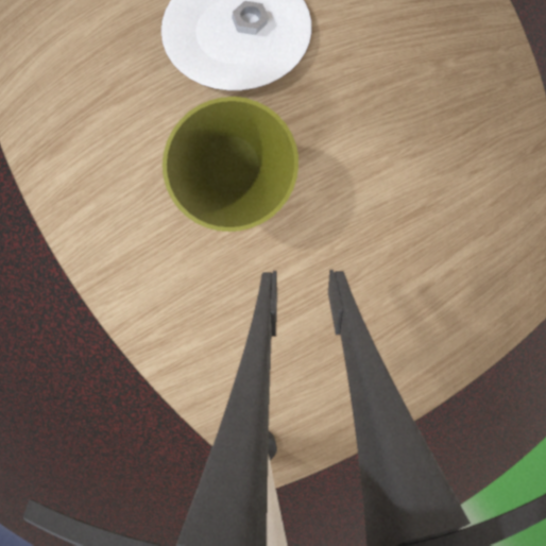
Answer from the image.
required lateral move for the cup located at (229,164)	Left
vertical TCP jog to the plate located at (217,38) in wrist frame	Up 5 in
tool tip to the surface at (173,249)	9 in
